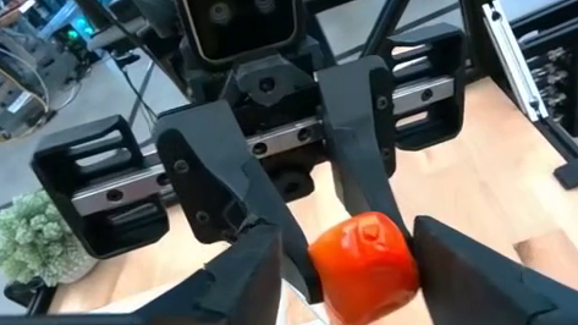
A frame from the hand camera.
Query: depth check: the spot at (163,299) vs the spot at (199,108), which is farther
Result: The spot at (199,108)
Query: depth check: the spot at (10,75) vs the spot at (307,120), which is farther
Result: The spot at (10,75)
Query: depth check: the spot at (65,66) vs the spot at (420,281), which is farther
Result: The spot at (65,66)
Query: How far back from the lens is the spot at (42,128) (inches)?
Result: ~162.5 inches
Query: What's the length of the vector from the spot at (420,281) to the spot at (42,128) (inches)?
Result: ~188.1 inches
